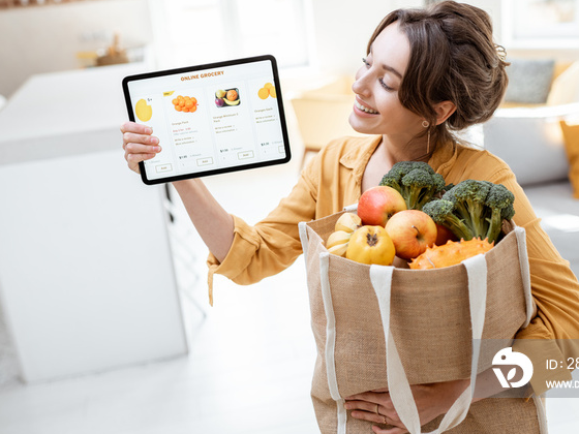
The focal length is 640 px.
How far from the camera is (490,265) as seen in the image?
31.8 inches

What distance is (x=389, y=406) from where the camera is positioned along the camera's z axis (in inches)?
37.5

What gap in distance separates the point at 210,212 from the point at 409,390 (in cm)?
51

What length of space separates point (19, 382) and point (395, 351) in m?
2.16

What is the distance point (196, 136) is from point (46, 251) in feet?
5.19

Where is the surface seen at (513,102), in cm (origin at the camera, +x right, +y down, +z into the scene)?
(170, -87, 482)

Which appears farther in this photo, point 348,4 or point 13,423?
point 348,4

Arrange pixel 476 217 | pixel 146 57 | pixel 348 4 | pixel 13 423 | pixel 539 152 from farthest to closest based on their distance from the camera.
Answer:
pixel 348 4 → pixel 146 57 → pixel 539 152 → pixel 13 423 → pixel 476 217

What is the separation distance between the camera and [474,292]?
2.60 ft

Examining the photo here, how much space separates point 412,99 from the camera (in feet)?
3.45

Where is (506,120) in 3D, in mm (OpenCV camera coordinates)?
(962, -429, 2811)

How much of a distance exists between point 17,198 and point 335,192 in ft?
5.07

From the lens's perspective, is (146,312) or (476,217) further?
(146,312)

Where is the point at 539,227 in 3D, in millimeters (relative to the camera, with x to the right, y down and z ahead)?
(394, 17, 998)

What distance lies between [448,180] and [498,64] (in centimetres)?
22

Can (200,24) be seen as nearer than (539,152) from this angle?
No

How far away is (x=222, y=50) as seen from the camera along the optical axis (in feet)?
19.7

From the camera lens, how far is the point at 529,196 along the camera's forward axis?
111 inches

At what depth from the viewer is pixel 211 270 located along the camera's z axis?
3.99ft

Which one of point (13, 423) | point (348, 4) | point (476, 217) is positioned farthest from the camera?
point (348, 4)

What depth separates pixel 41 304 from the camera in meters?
2.47

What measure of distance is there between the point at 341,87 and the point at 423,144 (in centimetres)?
426

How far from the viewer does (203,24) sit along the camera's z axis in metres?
5.91
